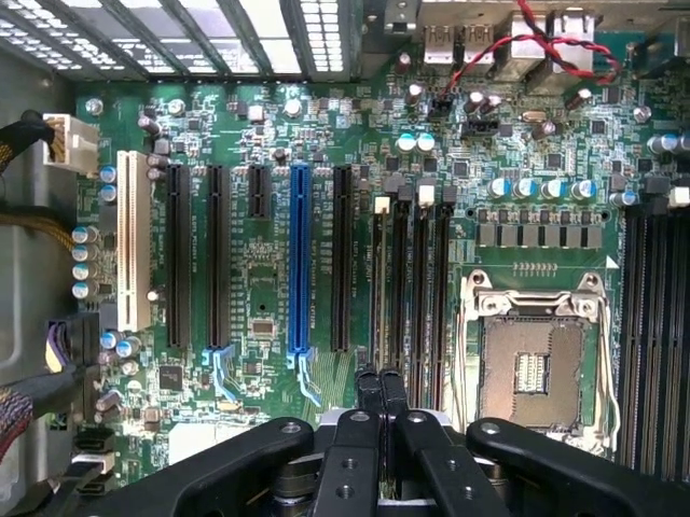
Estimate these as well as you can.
depth of the green motherboard at x=258, y=265: 21 cm.
the empty silver processor socket at x=530, y=362 camera depth: 21 cm.
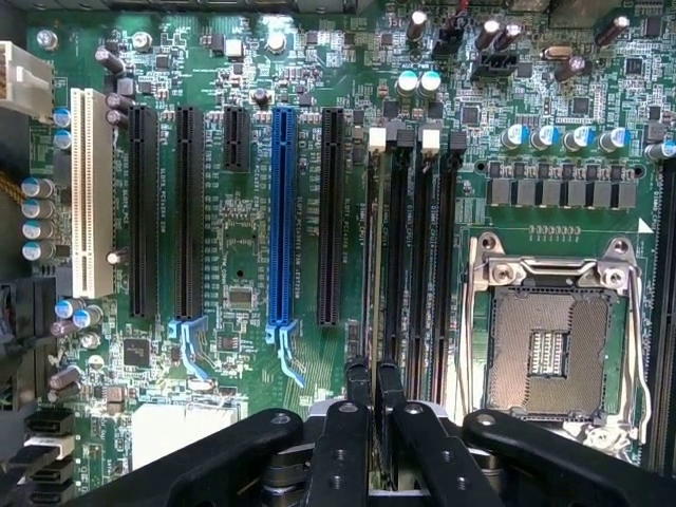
depth of the ram at x=371, y=264: 18 cm.
the empty CPU socket at x=550, y=337 camera depth: 18 cm.
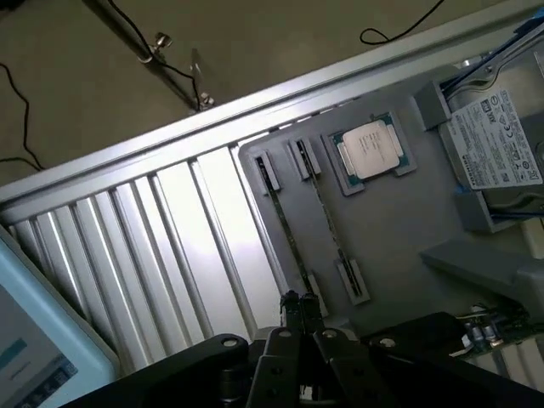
depth of the processor chip at x=371, y=149: 27 cm.
the grey tray at x=399, y=226 camera depth: 29 cm.
